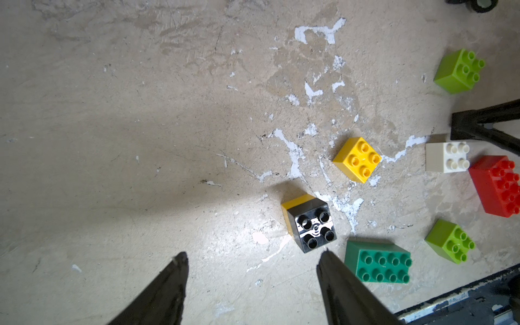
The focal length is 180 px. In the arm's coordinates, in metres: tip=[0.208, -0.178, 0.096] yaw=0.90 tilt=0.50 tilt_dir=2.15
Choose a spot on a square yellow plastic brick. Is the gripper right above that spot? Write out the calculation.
Square yellow plastic brick: at (356, 160)
Going straight down, the gripper lands at: (243, 213)
Gap right in the picture ~ 0.109 m
Gap up in the picture ~ 0.049 m
Picture right, in the arm's axes = (cos(yaw), sin(yaw)) = (cos(0.90), sin(0.90)) = (0.622, 0.783)
Picture up, in the arm's axes = (-sin(yaw), cos(yaw)) = (-0.783, 0.622)
Move = gap right * picture right + gap up * picture up = 0.109 * (0.622, 0.783) + 0.049 * (-0.783, 0.622) = (0.029, 0.116) m
Target = tip + move = (0.208, -0.178) + (0.029, 0.116) = (0.237, -0.062) m
Distance to move = sqrt(0.029**2 + 0.116**2) = 0.120 m
Lined up (within 0.02 m)? 0.120 >= 0.02, so no
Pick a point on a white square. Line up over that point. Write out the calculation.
White square: at (447, 159)
Going straight down, the gripper lands at: (243, 213)
Gap right in the picture ~ 0.229 m
Gap up in the picture ~ 0.050 m
Picture right, in the arm's axes = (cos(yaw), sin(yaw)) = (cos(0.90), sin(0.90)) = (0.622, 0.783)
Picture up, in the arm's axes = (-sin(yaw), cos(yaw)) = (-0.783, 0.622)
Move = gap right * picture right + gap up * picture up = 0.229 * (0.622, 0.783) + 0.050 * (-0.783, 0.622) = (0.103, 0.210) m
Target = tip + move = (0.208, -0.178) + (0.103, 0.210) = (0.311, 0.032) m
Distance to move = sqrt(0.103**2 + 0.210**2) = 0.234 m
Lined up already (within 0.02 m)? 0.234 >= 0.02, so no
